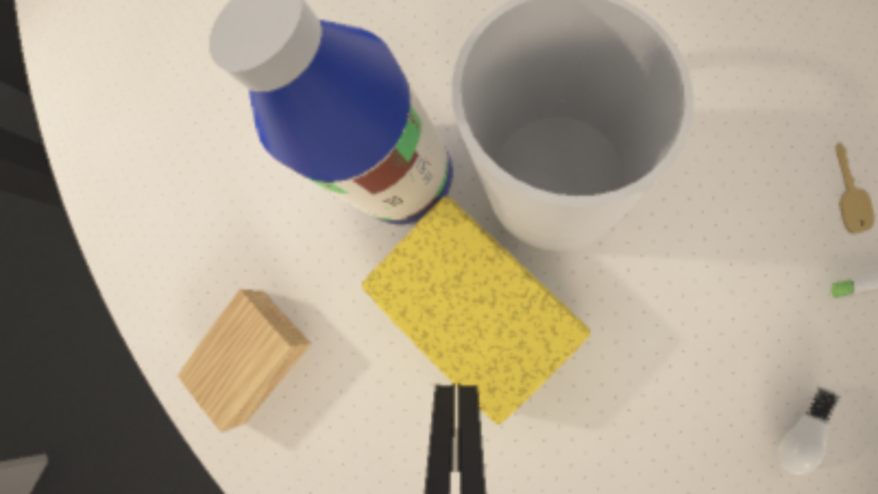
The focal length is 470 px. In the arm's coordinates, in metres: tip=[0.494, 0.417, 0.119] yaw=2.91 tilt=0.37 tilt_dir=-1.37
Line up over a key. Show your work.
Key: at (852, 199)
Where the gripper would land: (477, 377)
Gap right in the picture ≈ 0.225 m
Gap up in the picture ≈ 0.085 m
Picture right, in the arm's axes = (cos(yaw), sin(yaw)) = (cos(2.91), sin(2.91)) = (-0.973, 0.230)
Picture up, in the arm's axes = (-sin(yaw), cos(yaw)) = (-0.230, -0.973)
Move = gap right × picture right + gap up × picture up = 0.225 × (-0.973, 0.230) + 0.085 × (-0.230, -0.973) = (-0.238, -0.031) m
Target = tip + move = (0.494, 0.417) + (-0.238, -0.031) = (0.256, 0.386) m
Distance to move = √((-0.238)² + (-0.031)²) = 0.240 m
Lined up before the move (within 0.02 m)? 0.240 ≥ 0.02, so no
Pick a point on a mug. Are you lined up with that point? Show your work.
Mug: at (569, 109)
Where the gripper would land: (477, 377)
Gap right in the picture ≈ 0.046 m
Gap up in the picture ≈ 0.133 m
Picture right, in the arm's axes = (cos(yaw), sin(yaw)) = (cos(2.91), sin(2.91)) = (-0.973, 0.230)
Picture up, in the arm's axes = (-sin(yaw), cos(yaw)) = (-0.230, -0.973)
Move = gap right × picture right + gap up × picture up = 0.046 × (-0.973, 0.230) + 0.133 × (-0.230, -0.973) = (-0.075, -0.119) m
Target = tip + move = (0.494, 0.417) + (-0.075, -0.119) = (0.419, 0.298) m
Distance to move = √((-0.075)² + (-0.119)²) = 0.141 m
Lined up (within 0.02 m)? 0.141 ≥ 0.02, so no
